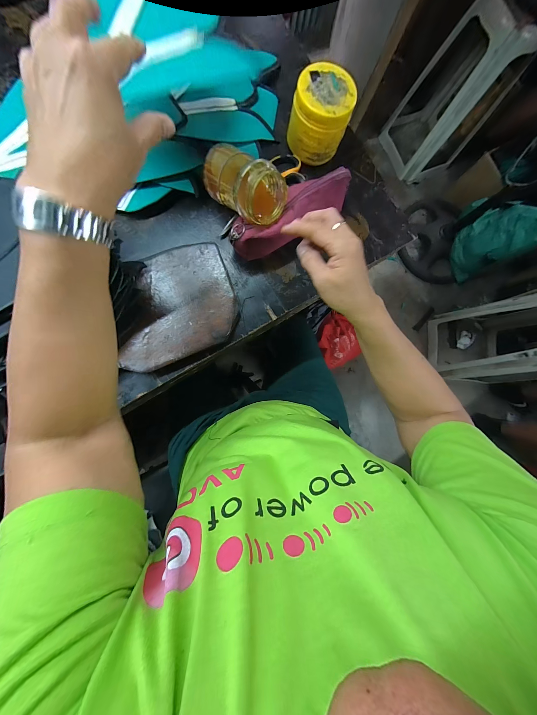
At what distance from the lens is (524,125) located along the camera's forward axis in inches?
45.68

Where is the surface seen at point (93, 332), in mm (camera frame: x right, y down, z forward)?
(-150, -22, 200)

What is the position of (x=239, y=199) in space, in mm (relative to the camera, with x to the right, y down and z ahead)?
(-41, -222, 328)

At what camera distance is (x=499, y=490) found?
7.81 inches

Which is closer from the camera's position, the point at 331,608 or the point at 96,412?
the point at 331,608

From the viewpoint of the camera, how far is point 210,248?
0.390 m

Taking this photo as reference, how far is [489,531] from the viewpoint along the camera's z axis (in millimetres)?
167

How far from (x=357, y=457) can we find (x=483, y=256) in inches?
55.90

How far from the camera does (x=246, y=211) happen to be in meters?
0.334

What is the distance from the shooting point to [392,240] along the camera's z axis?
447 millimetres

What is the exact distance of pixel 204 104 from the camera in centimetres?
38.9

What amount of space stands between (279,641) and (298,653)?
0.039 feet

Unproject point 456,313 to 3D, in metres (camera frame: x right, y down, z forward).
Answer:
(0.915, -0.213, 1.139)

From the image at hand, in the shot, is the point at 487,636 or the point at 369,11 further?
the point at 369,11

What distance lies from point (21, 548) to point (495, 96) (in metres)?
2.230

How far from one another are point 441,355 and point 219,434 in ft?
4.242

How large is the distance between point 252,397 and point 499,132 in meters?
1.894

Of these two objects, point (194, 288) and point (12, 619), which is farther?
point (194, 288)

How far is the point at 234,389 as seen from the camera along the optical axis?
1.123m

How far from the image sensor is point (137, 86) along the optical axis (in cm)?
34.4

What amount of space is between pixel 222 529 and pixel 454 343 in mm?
1498

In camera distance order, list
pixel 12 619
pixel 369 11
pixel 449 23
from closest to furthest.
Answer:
1. pixel 12 619
2. pixel 369 11
3. pixel 449 23

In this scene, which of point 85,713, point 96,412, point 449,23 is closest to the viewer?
point 85,713
